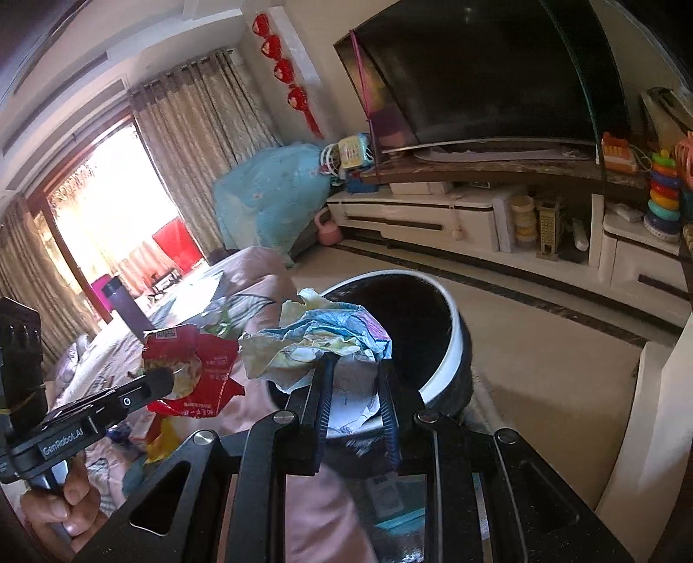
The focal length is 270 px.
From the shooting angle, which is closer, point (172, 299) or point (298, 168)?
point (172, 299)

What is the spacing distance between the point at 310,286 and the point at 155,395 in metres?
1.363

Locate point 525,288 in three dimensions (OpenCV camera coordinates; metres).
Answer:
(0.636, -0.035, 0.837)

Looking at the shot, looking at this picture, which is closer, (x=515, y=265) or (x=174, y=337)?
(x=174, y=337)

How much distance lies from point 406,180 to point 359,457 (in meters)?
1.102

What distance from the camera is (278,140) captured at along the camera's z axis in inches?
88.98

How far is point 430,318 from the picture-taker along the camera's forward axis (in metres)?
0.275

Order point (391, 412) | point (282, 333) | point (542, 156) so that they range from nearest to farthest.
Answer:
point (391, 412), point (282, 333), point (542, 156)

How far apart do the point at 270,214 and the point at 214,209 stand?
98.0 cm

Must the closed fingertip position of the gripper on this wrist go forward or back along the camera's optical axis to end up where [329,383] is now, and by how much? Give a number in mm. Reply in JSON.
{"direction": "back", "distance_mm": 29}

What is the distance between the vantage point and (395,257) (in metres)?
1.370

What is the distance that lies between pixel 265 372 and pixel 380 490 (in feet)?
0.983

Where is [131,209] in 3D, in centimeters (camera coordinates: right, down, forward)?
(-287.5, -114.6, 245.6)

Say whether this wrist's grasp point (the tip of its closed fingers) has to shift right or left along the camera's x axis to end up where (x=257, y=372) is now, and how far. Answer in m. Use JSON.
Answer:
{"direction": "left", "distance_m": 0.046}

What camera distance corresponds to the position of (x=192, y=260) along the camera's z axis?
3.288 meters

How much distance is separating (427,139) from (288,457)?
1302mm

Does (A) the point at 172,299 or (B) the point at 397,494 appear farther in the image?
(A) the point at 172,299

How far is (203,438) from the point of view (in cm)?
6.0

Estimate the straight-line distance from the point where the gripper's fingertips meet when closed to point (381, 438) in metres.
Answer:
0.069

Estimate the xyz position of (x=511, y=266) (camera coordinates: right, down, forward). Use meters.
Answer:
(0.594, -0.118, 0.869)

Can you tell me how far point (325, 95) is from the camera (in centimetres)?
144.4

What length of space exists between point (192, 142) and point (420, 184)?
2127 millimetres

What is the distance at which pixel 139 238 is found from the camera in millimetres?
2719

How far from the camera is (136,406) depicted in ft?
0.399

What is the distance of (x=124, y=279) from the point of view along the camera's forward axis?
2750 mm

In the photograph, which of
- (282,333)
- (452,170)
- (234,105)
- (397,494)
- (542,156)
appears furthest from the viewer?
(234,105)

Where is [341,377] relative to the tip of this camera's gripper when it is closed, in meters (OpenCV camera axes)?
(-0.006, -0.001, -0.014)
